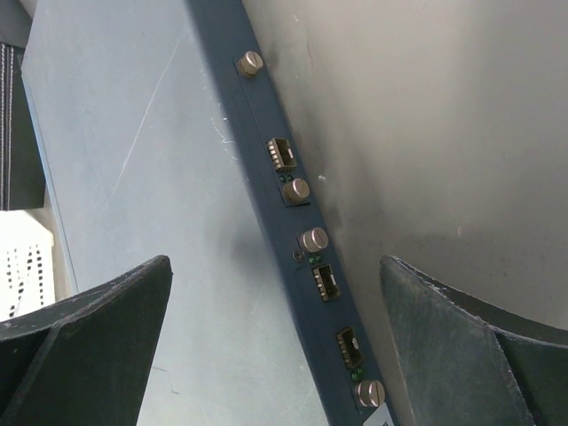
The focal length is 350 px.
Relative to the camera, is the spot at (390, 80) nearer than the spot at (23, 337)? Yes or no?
no
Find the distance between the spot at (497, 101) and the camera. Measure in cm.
11.6 cm
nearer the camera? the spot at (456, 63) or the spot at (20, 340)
the spot at (20, 340)
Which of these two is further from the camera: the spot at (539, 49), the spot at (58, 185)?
the spot at (58, 185)
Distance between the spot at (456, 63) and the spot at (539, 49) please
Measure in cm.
2.4 cm
